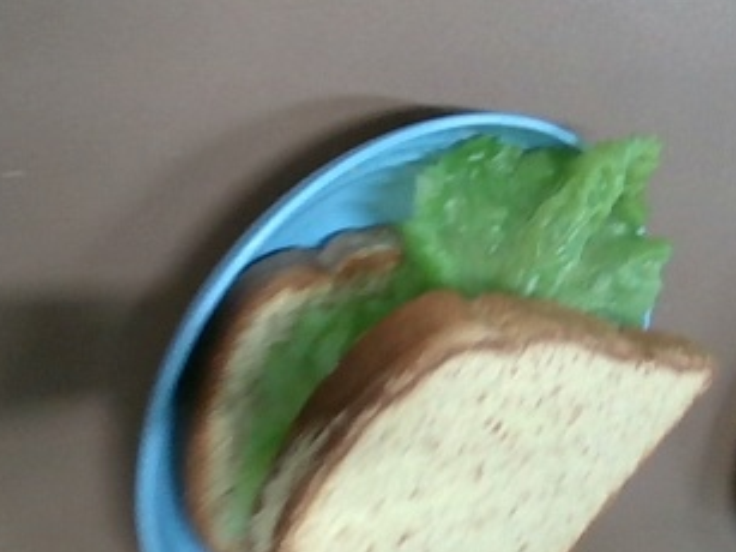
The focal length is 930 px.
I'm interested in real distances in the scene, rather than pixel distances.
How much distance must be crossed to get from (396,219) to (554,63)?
8.3 cm

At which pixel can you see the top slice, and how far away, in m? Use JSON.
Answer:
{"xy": [485, 478], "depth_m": 0.282}

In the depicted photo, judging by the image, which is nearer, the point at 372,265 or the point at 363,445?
the point at 363,445

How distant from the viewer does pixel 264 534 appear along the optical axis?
10.25 inches

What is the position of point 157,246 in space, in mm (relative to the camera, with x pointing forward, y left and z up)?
(257, 59, 8)

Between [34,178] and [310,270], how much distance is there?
8.2 cm

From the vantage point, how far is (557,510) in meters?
0.311

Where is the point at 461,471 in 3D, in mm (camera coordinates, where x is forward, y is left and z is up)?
(273, -27, -56)

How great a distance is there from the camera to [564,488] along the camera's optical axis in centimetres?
30.6

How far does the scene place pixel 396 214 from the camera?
0.290m

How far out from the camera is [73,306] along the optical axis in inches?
9.84

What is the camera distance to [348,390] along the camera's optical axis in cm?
24.4

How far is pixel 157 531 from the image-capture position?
26.8 cm

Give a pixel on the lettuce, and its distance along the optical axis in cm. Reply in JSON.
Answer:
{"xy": [545, 214], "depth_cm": 29.2}

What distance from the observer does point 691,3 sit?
0.344 m

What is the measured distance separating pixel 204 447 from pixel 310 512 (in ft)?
0.128

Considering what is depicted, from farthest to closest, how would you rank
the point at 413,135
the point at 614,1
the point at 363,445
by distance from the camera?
the point at 614,1 → the point at 413,135 → the point at 363,445

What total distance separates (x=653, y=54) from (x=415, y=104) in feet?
0.354

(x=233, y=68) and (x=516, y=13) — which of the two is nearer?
(x=233, y=68)
